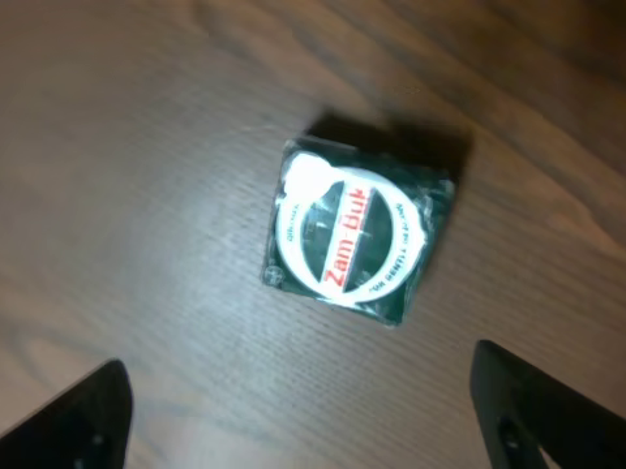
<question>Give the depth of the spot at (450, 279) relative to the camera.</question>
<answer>18.7 cm, roughly.</answer>
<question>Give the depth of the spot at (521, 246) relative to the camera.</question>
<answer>17.6 cm, roughly.</answer>
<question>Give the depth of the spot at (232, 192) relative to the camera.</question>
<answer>19.3 cm, roughly.</answer>
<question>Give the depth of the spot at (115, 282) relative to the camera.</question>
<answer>22.5 cm, roughly.</answer>
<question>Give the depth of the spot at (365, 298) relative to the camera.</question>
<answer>16.8 cm, roughly.</answer>
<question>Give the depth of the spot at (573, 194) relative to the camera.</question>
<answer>16.6 cm, roughly.</answer>
